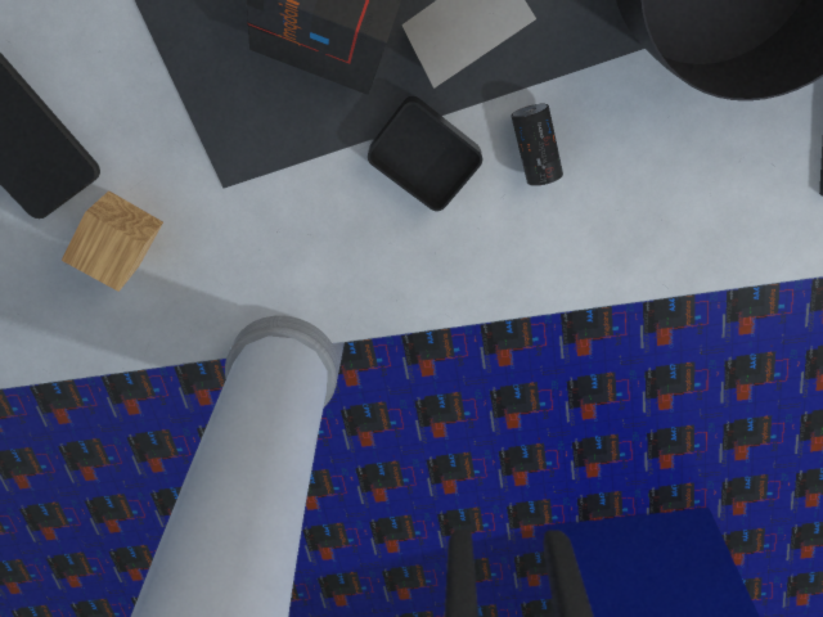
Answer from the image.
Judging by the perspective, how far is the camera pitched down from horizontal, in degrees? 62
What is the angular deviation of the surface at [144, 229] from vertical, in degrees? 0
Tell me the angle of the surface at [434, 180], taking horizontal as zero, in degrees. 0
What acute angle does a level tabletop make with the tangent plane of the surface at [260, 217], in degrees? 0
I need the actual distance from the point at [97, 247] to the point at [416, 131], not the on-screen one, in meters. 0.238
